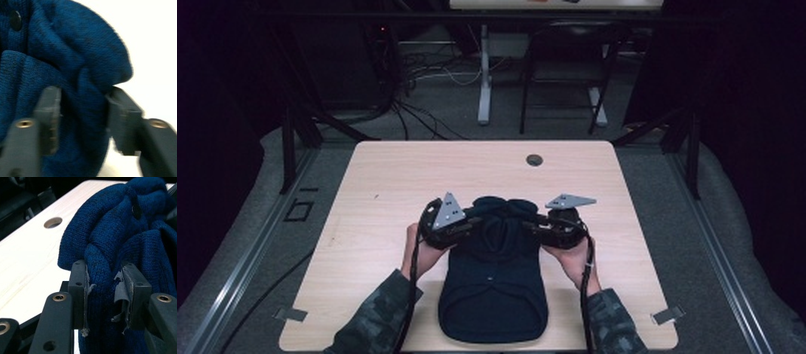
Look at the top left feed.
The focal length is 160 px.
delta depth the spot at pixel (9, 59) vs the spot at pixel (125, 138)? Answer in cm. Use a full sentence.
Answer:
Compared with the spot at pixel (125, 138), the spot at pixel (9, 59) is farther from the lens by 2.2 centimeters.
delta depth the spot at pixel (155, 98) vs the spot at pixel (106, 36)? Answer in cm. Use a full sentence.
Answer:
Compared with the spot at pixel (106, 36), the spot at pixel (155, 98) is farther from the lens by 13.3 centimeters.
From where this photo was taken, how far away is the knit at (23, 66)? Answer in cm. Use a full sentence.
Answer:
The distance from the camera to the knit at (23, 66) comes out to 9.8 centimeters.
